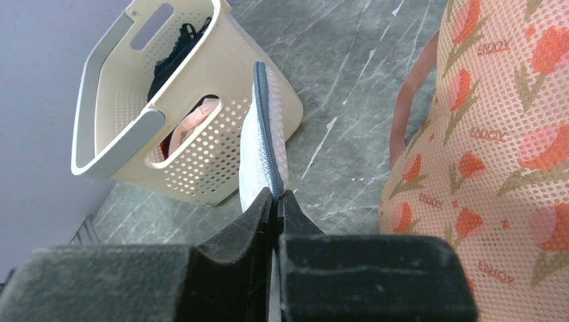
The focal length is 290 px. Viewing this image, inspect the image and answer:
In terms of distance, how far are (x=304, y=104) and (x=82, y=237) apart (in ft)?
2.096

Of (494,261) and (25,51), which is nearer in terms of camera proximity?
(494,261)

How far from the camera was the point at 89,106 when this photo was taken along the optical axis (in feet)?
1.496

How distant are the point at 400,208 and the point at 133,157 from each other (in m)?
0.284

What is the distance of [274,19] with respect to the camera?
0.607m

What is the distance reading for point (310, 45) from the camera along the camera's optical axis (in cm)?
50.3

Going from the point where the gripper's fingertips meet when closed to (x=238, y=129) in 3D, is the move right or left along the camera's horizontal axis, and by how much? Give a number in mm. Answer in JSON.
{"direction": "left", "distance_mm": 59}

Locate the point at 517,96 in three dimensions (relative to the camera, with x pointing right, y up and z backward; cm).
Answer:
(13.3, 3.7, -16.8)

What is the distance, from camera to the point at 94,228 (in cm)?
68.4

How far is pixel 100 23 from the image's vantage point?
2.031 feet

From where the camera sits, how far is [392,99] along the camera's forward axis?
365 mm

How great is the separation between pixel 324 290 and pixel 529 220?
0.199 meters

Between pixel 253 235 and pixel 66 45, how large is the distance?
28.59 inches

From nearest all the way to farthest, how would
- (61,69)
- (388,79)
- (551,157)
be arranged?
(551,157), (388,79), (61,69)

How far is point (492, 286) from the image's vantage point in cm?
19.2

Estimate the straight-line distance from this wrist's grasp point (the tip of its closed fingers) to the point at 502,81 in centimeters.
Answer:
15.2

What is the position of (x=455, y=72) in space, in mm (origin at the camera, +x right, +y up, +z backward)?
(121, 64, -211)

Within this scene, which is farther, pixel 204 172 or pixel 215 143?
pixel 204 172

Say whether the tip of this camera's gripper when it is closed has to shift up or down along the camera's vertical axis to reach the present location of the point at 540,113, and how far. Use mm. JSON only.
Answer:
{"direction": "up", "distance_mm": 45}

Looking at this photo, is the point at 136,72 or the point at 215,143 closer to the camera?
the point at 215,143

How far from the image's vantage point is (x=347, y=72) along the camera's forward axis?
42.7cm

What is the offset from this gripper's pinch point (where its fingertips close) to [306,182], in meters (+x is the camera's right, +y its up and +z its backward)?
(0.028, -0.012, -0.239)

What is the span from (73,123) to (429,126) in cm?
72.2

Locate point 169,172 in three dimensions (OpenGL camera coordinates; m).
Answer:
(-0.152, -0.017, -0.367)

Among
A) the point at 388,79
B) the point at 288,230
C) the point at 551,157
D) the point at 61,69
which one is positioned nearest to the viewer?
the point at 288,230

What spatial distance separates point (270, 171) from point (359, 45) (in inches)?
14.28

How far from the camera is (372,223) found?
31.6 cm
